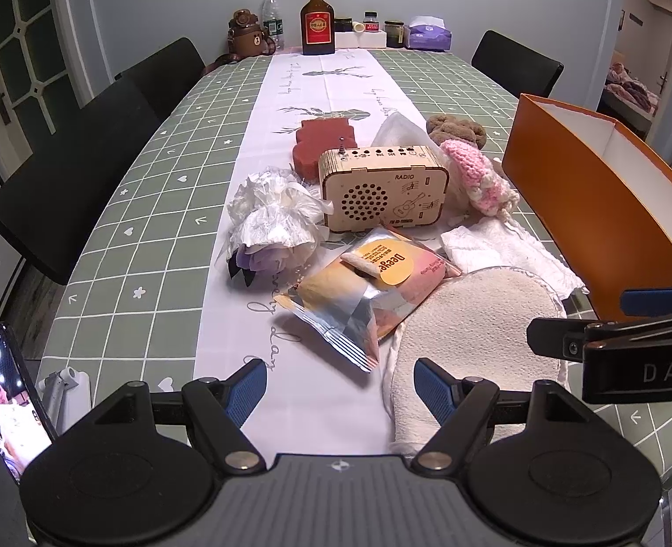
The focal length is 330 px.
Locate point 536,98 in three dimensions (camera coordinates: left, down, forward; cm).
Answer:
(-25.4, -22.7, 31.8)

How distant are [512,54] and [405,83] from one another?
0.407 metres

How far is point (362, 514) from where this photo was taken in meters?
0.044

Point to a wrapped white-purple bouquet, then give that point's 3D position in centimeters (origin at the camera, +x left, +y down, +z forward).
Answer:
(272,221), at (5.1, -4.2, 26.0)

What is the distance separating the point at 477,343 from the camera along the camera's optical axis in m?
0.202

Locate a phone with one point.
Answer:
(12,401)

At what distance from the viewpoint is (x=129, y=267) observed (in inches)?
11.79

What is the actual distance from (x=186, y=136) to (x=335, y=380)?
1.583ft

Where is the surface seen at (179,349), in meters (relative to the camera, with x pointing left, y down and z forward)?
(0.128, 0.060, 0.242)

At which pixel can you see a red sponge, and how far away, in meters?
(325, 138), 0.385 meters

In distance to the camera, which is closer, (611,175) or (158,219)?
(611,175)

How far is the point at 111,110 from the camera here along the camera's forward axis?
42.4 cm

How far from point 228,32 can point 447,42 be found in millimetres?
718

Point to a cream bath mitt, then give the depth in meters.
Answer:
(475,339), 0.204 meters

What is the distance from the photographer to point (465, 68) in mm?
753

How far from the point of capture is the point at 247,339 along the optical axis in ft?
0.812

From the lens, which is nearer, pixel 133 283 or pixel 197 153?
pixel 133 283

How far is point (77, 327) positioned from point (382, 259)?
303mm

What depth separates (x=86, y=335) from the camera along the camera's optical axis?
0.248 meters

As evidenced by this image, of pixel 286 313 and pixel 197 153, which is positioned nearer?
pixel 286 313

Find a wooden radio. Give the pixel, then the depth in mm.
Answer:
(382, 186), 278 mm

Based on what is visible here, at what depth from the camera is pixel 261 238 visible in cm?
25.0
